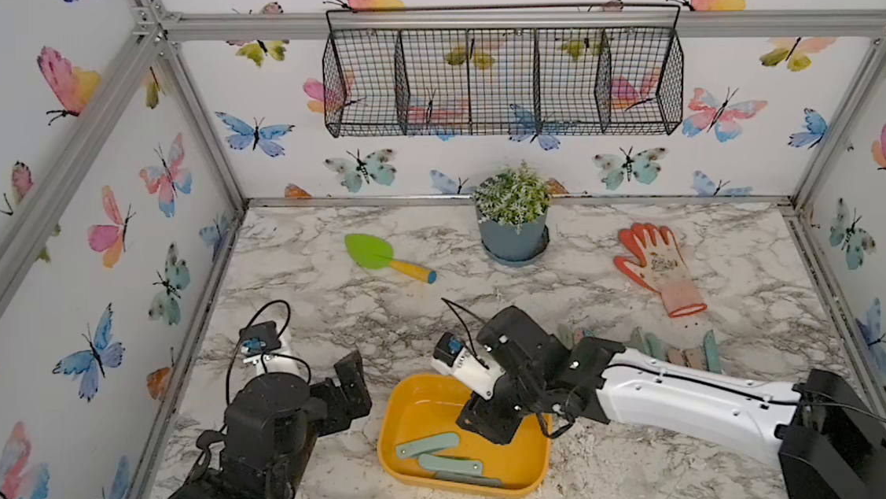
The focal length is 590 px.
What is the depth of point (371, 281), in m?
1.107
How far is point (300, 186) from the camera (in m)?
1.254
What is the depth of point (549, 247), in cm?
115.4
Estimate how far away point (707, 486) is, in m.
0.867
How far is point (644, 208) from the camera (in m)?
1.230
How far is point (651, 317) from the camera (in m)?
1.059
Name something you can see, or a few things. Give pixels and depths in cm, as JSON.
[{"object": "red and pink glove", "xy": [665, 271], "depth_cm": 110.3}, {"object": "green toy garden trowel", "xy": [367, 249], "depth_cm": 115.8}, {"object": "potted green plant", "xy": [515, 202], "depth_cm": 101.4}]
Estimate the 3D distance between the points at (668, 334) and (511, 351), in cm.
47.0
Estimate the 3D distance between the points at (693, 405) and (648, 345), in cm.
48.5
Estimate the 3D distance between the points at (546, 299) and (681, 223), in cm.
34.0
